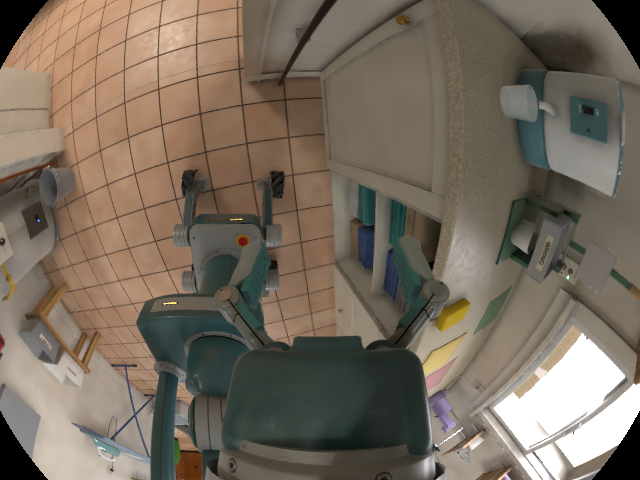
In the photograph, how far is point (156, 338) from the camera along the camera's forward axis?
346 millimetres

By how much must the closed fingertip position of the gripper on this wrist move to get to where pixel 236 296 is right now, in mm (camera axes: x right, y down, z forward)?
(-42, 19, -31)

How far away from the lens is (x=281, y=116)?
968mm

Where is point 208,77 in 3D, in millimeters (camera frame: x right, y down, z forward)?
(-546, -795, 763)

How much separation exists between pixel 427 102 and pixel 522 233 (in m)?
0.435

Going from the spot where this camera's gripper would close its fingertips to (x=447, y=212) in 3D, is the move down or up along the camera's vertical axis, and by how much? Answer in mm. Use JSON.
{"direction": "up", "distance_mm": 59}

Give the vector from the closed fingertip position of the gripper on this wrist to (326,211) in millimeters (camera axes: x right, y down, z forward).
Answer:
(32, -172, 1149)

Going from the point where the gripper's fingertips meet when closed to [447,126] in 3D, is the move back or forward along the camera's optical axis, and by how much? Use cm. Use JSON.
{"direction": "forward", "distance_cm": 20.7}

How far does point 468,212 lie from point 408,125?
24.5 cm

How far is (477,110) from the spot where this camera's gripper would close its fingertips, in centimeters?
39.8

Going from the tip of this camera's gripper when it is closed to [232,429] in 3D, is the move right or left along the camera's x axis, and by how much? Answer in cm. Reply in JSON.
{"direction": "left", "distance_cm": 2.8}

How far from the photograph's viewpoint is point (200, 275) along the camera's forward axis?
70.8cm

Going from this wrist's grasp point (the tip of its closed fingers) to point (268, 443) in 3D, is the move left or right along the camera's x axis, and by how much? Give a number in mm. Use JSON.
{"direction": "left", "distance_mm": 18}

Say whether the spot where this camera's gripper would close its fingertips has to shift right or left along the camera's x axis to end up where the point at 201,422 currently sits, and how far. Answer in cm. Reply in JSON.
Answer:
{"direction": "left", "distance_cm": 18.9}

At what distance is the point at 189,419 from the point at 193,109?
1175 mm

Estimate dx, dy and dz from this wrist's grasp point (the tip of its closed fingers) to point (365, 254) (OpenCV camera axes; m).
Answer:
(0.227, 0.069, 0.982)

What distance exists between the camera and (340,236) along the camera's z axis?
124.4 centimetres

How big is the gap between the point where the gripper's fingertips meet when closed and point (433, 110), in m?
0.421

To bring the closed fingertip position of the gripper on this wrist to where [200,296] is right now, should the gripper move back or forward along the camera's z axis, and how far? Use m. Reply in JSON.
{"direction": "forward", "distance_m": 0.289}

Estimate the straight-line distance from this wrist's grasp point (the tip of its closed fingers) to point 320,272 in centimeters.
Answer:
134.0
